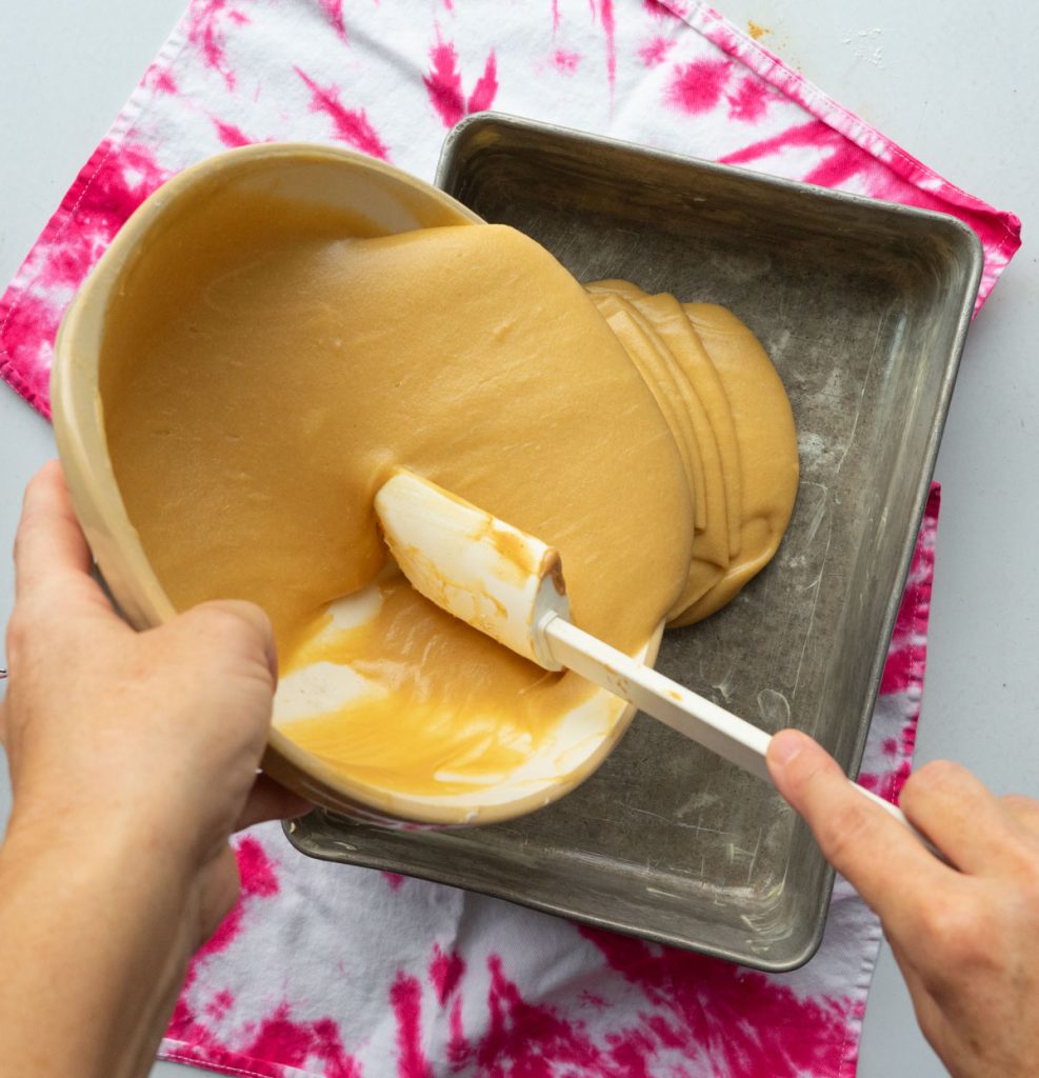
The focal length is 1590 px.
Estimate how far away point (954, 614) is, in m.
0.734
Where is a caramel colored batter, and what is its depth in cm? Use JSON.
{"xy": [461, 411], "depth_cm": 58.3}
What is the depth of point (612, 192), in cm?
70.6
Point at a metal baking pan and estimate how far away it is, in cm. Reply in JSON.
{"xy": [824, 573], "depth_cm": 71.2}
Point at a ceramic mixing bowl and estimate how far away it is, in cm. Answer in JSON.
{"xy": [122, 537], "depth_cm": 48.0}
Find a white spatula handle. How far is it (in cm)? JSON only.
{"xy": [672, 702], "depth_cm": 53.3}
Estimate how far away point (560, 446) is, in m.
0.591
